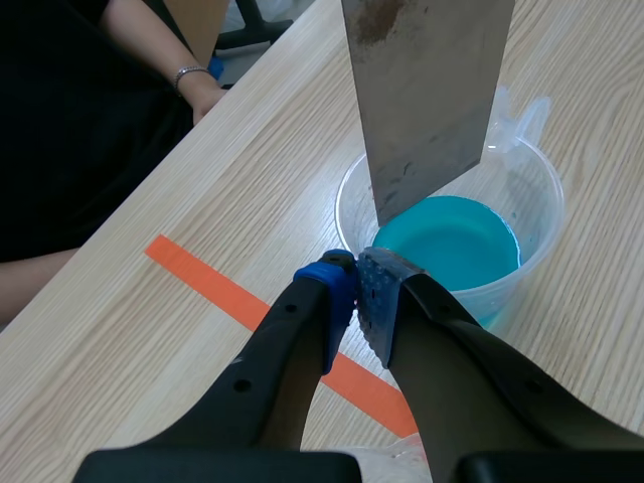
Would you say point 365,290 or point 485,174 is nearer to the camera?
point 365,290

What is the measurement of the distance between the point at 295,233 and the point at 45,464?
220mm

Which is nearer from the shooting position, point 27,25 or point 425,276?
point 425,276

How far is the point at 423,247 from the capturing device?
244 millimetres

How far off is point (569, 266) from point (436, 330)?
7.40 inches

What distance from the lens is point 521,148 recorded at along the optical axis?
177mm

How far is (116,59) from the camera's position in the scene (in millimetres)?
521

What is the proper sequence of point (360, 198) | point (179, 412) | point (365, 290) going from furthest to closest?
point (179, 412)
point (360, 198)
point (365, 290)

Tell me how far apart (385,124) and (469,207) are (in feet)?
0.475

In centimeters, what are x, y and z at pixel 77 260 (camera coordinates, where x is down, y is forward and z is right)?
(0.9, 33.6, -21.2)

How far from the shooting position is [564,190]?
25.3 cm

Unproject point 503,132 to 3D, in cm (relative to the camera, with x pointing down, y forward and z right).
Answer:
(-5.6, 18.7, 8.5)

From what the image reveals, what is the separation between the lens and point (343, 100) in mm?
350

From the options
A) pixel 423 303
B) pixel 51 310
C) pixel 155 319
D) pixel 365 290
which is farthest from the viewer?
pixel 51 310

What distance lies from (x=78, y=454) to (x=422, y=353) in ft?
0.853

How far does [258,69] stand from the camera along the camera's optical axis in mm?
406

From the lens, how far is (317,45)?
15.73 inches

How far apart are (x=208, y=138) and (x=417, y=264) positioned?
0.784 feet

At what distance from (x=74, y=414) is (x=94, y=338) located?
52 millimetres

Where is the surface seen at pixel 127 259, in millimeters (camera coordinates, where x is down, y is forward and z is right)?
(7, 322, -161)

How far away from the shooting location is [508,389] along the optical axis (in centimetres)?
6.5

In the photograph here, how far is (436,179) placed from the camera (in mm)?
134
